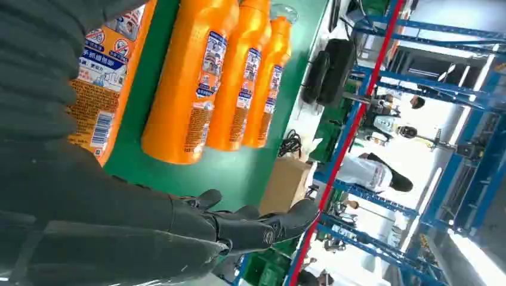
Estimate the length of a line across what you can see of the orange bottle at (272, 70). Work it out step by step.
True span ≈ 26.6 cm
Edge pixels: (253, 147), (286, 17)
Apparent span = √((286 - 253)² + (147 - 17)²) = 134 px
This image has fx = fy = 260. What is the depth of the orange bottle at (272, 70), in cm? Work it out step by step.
Distance = focal length · true span / apparent span = 260 · 26.6 / 134 = 51.6 cm
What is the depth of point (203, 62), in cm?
32.3
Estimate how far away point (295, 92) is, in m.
0.851
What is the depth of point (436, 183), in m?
4.668
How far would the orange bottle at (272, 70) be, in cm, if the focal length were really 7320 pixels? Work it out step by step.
Distance = focal length · true span / apparent span = 7320 · 26.6 / 134 = 1453.1 cm
